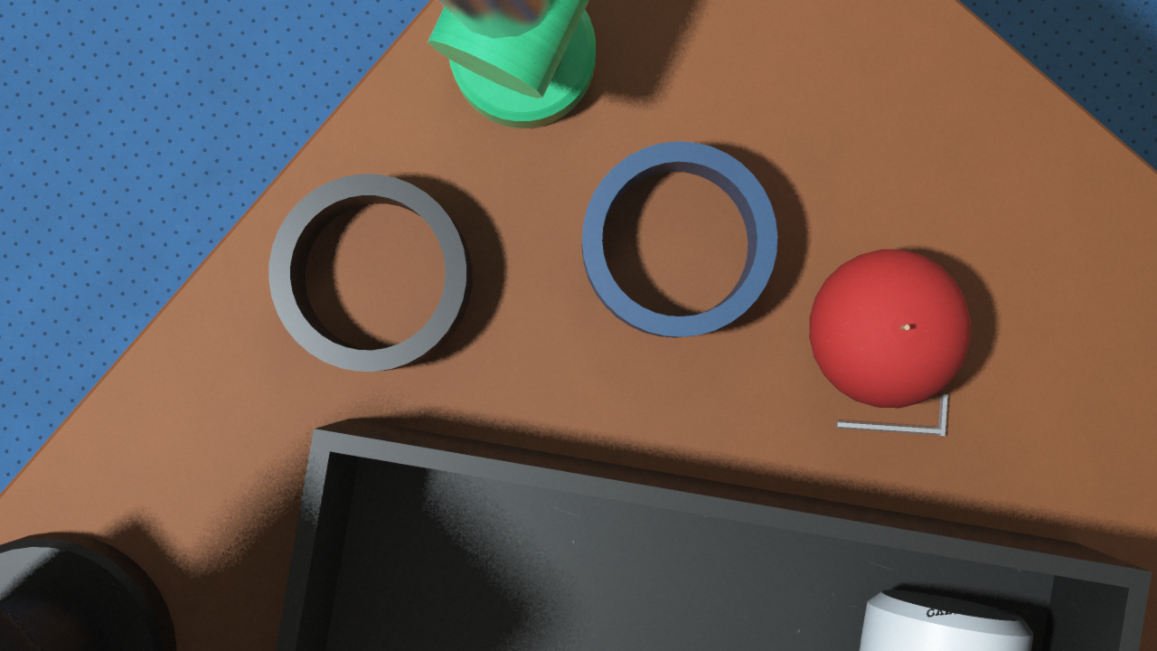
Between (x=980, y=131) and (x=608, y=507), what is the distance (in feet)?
0.896

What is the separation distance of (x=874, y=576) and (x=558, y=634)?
16.5 cm

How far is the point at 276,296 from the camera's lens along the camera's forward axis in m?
0.854

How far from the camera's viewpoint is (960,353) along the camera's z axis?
844 millimetres

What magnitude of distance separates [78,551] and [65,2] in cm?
97.0

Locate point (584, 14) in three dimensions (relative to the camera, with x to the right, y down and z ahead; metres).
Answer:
(0.003, -0.155, 0.872)

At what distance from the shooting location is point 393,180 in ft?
2.806

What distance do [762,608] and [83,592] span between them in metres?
0.341

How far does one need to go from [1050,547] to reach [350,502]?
347 millimetres

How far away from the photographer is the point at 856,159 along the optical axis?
904 millimetres

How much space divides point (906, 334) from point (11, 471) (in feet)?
3.687

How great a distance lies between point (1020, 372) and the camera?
0.902 metres

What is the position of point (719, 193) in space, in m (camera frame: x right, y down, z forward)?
(0.073, -0.068, 0.903)

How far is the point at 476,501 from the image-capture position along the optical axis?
89.8 cm

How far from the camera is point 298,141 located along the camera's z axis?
1698mm

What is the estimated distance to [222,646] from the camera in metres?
0.900

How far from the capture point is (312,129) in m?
1.699

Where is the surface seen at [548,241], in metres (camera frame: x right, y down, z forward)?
(-0.016, -0.043, 0.903)
